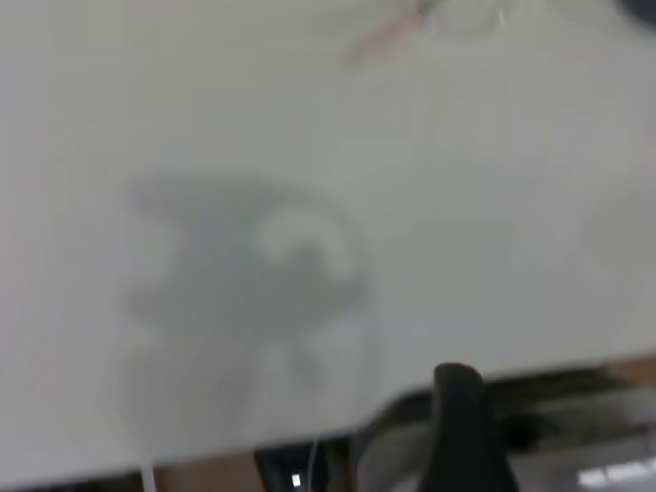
**Question:** Can you tell how far the spot at pixel (308, 164) is from the camera? (in inches) Roughly is fine. Leave out the unit.
**Answer:** 20

**Question:** What depth would a depth sensor at the camera report for the spot at pixel (227, 272)? (in inches) Roughly is fine. Leave out the unit.
**Answer:** 20

**Question:** Is it more than 40 in from the camera to the spot at pixel (623, 209)? Yes or no?
**Answer:** no

